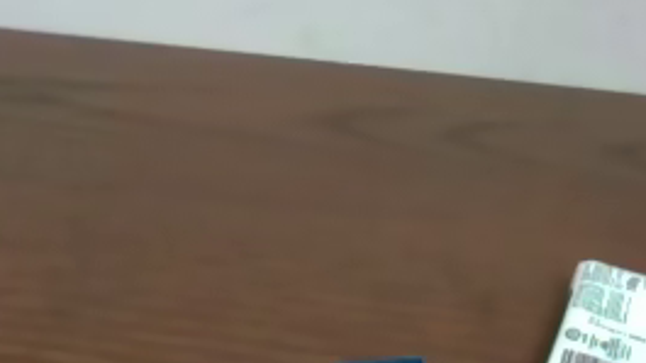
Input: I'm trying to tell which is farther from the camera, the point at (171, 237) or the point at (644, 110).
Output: the point at (644, 110)
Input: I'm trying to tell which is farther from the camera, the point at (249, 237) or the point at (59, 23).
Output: the point at (59, 23)
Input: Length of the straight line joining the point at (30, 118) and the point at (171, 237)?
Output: 16.1 cm
